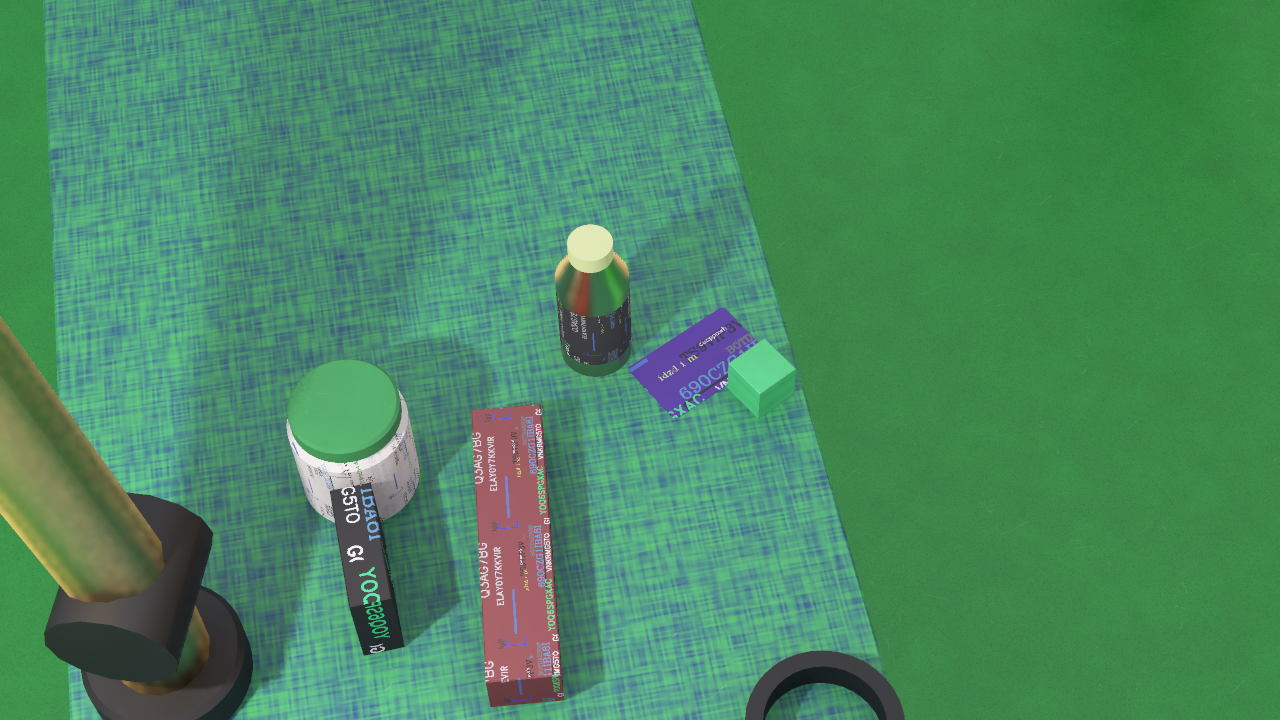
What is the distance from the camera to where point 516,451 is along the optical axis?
1.312 m

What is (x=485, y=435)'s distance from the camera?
4.330ft

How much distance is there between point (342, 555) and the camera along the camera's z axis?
123.5cm

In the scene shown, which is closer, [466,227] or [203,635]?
[203,635]

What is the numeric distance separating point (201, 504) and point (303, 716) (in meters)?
0.175

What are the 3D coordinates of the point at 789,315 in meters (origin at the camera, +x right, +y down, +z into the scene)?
(0.168, -0.050, 2.239)

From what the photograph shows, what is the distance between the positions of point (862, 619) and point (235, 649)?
0.398 meters

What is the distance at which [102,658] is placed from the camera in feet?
3.783

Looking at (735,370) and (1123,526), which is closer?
(735,370)

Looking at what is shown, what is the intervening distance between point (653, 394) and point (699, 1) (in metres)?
1.228

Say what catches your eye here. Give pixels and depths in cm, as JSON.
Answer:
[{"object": "box", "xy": [516, 557], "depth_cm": 126.8}]

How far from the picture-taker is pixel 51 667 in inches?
79.19

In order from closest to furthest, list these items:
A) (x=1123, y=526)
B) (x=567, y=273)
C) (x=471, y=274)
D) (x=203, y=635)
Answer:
(x=203, y=635)
(x=567, y=273)
(x=471, y=274)
(x=1123, y=526)

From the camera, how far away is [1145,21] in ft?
8.133

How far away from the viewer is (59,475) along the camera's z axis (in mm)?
1029

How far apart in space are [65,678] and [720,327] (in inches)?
36.82

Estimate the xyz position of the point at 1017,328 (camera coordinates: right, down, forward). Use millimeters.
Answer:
(422, -35, 2224)

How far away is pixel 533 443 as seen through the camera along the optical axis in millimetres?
1316
